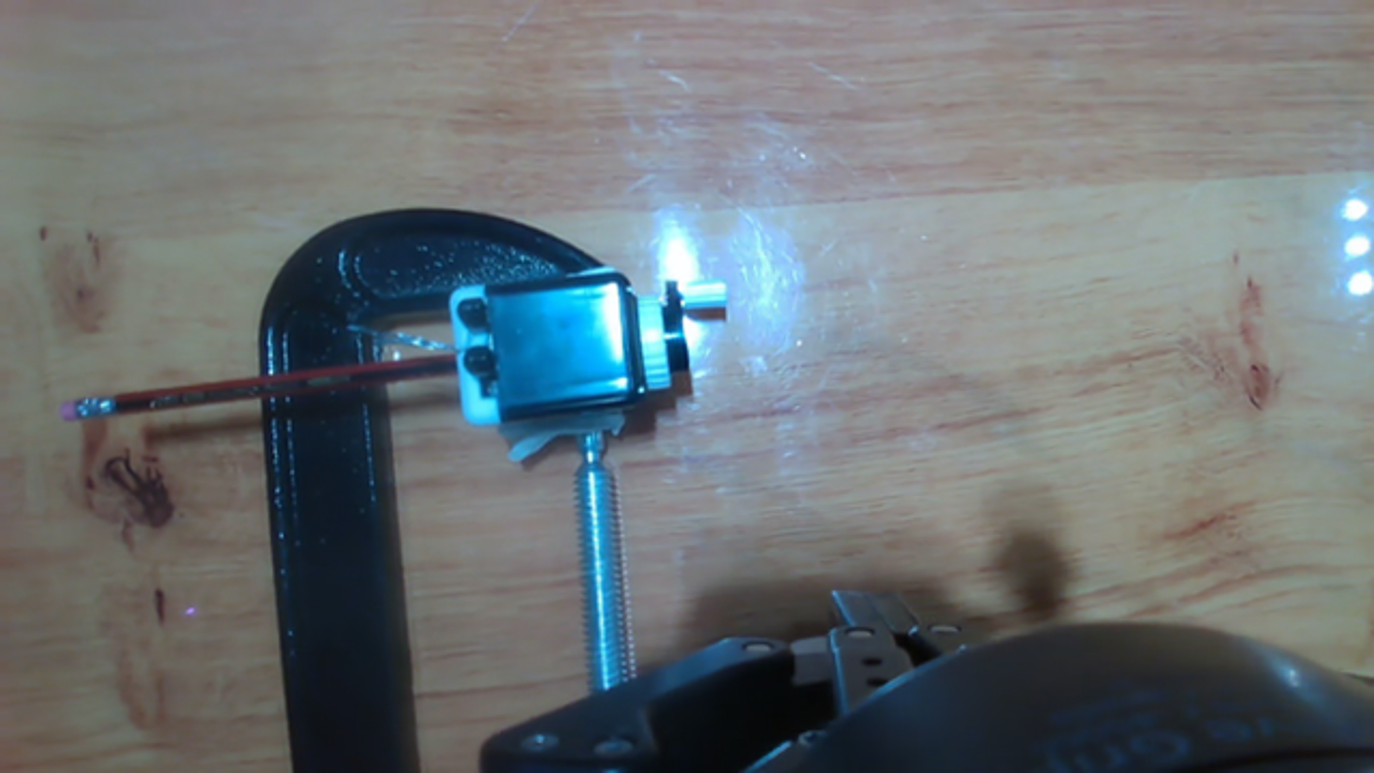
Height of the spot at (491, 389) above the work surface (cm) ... 8.4
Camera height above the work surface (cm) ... 38.9
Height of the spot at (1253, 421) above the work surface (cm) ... 0.0
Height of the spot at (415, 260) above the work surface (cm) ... 1.5
